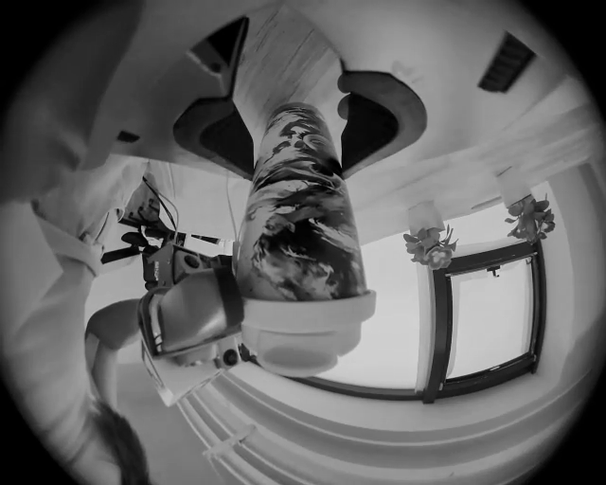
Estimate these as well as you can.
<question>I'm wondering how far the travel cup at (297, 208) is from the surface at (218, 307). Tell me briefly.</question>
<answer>About 5.7 cm, straight-line.</answer>
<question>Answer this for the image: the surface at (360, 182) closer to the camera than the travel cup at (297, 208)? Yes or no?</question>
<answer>No.</answer>
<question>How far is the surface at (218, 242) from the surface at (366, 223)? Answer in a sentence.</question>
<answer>My estimate is 108.7 cm.</answer>
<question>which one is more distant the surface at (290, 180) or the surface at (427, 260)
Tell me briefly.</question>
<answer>The surface at (427, 260), I'd say.</answer>
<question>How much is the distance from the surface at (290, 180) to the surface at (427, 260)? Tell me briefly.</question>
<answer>Around 33.9 cm.</answer>
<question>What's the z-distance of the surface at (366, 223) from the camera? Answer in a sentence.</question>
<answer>The depth is 38.8 cm.</answer>
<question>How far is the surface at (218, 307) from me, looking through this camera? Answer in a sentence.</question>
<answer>It's roughly 4.6 cm from the lens.</answer>
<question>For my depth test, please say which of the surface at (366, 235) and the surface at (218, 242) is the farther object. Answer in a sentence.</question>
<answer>The surface at (218, 242) is further.</answer>
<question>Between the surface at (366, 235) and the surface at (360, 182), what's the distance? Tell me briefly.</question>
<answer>Approximately 31.8 cm.</answer>
